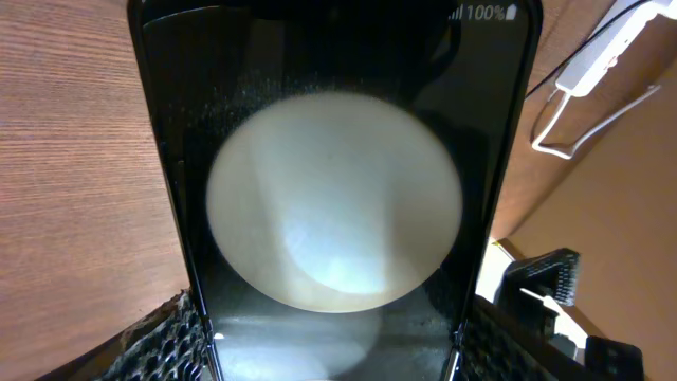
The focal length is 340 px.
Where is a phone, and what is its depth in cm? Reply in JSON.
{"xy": [431, 54], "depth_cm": 6.4}
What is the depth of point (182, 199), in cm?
7.4
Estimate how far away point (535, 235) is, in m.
0.842
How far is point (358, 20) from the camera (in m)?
0.062
